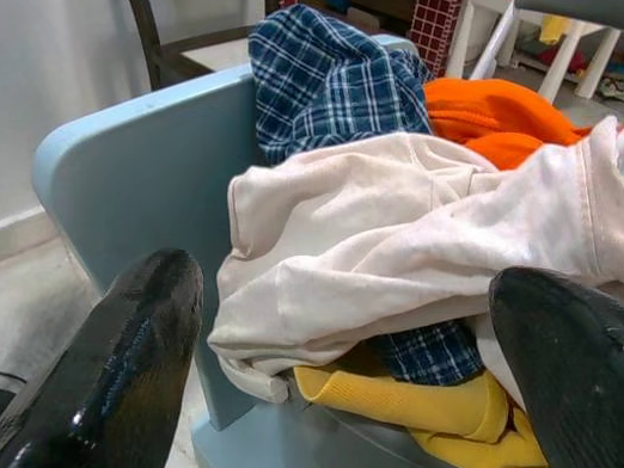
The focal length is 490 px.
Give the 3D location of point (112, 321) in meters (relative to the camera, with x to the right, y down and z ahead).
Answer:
(-0.029, 0.013, 0.069)

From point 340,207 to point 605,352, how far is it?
189 millimetres

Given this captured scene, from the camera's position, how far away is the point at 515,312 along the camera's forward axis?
93mm

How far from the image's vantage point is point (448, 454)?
214 millimetres

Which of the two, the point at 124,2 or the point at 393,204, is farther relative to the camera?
the point at 124,2

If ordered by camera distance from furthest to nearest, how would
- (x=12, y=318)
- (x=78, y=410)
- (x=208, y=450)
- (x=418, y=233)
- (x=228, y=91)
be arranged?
1. (x=12, y=318)
2. (x=208, y=450)
3. (x=228, y=91)
4. (x=418, y=233)
5. (x=78, y=410)

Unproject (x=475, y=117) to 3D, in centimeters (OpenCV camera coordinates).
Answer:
(11.0, -7.8, 32.5)

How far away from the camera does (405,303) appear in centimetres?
19.7

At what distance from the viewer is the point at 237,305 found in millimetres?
255

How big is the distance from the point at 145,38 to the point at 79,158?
762 millimetres

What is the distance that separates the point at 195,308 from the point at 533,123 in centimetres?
28.2

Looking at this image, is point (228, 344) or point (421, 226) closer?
point (421, 226)

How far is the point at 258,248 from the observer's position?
0.266 m

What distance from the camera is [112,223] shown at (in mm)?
321

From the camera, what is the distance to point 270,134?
13.95 inches

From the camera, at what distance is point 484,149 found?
0.276m

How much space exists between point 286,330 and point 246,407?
0.348 meters

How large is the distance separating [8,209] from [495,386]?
1.079m

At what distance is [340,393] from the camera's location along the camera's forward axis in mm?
212

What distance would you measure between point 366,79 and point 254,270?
0.142 meters

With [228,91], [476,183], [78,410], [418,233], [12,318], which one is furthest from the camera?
[12,318]

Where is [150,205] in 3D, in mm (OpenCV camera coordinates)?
(-114, -19, 338)

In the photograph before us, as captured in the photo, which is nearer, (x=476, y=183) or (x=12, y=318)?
(x=476, y=183)
